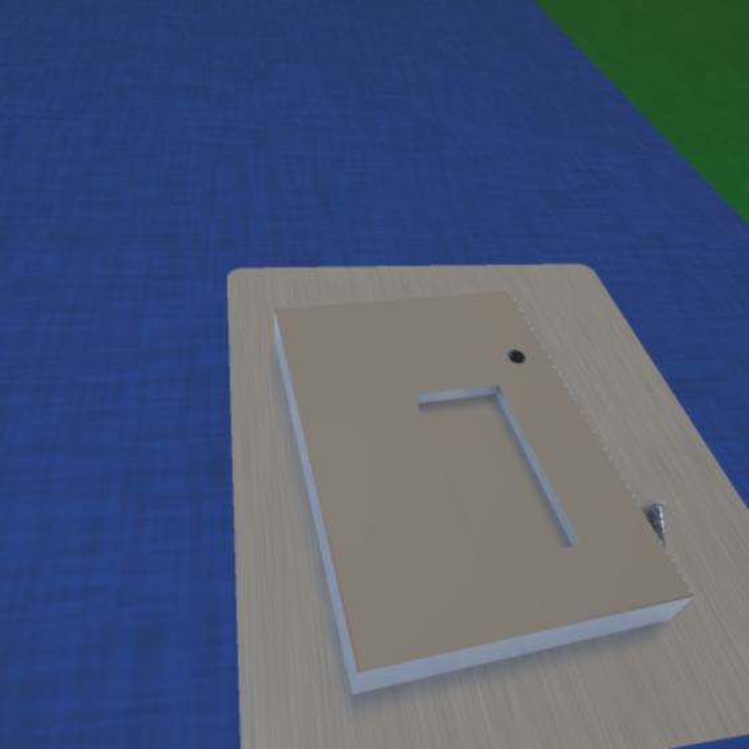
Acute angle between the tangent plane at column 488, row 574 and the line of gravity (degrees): 90
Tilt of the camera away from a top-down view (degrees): 44
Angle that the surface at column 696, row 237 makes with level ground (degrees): 0
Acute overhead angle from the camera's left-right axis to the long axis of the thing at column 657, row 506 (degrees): 76
